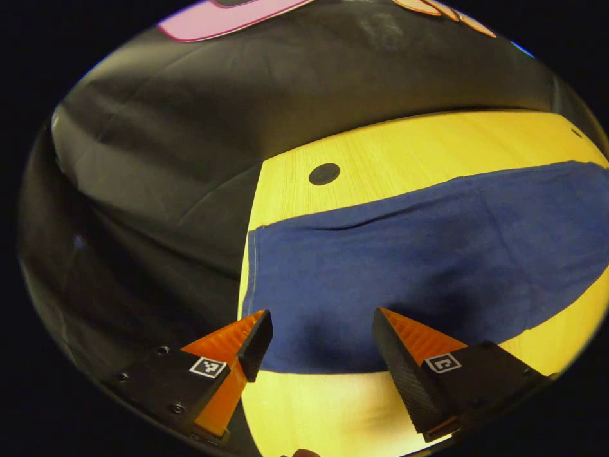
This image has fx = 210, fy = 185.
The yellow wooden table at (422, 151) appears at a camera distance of 26 cm.
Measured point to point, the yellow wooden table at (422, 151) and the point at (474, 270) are 22 cm apart.
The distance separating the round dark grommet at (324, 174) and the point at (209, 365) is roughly 30 cm.
